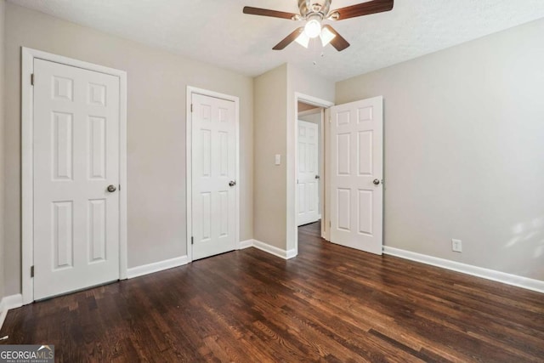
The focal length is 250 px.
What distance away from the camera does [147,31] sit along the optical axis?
2.38 meters

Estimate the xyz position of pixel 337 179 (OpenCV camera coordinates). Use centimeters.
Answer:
(98, -3, 368)

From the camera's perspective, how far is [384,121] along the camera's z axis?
329 cm

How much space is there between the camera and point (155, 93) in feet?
8.91

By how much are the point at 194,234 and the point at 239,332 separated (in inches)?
62.2

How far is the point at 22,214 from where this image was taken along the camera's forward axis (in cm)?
203

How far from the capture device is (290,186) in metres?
3.17

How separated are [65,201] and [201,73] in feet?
6.54

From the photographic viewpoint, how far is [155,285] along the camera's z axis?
95.3 inches

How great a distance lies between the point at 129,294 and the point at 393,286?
8.06 feet

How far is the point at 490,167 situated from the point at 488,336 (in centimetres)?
164

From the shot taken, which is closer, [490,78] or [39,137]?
[39,137]

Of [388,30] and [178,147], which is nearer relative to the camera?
[388,30]

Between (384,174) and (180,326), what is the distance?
9.45ft

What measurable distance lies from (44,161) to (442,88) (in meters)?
4.04

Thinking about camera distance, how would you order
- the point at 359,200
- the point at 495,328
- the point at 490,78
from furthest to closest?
the point at 359,200 > the point at 490,78 > the point at 495,328

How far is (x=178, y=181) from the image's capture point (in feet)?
9.51

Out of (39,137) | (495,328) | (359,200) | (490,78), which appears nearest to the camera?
(495,328)

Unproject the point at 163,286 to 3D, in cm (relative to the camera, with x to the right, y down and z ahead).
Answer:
(-105, 102, 239)

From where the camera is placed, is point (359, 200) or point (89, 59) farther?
point (359, 200)

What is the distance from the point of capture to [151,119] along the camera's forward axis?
8.80 feet

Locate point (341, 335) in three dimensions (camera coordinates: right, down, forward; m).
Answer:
(0.47, 1.04, 1.67)

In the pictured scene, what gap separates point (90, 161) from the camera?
2332 millimetres
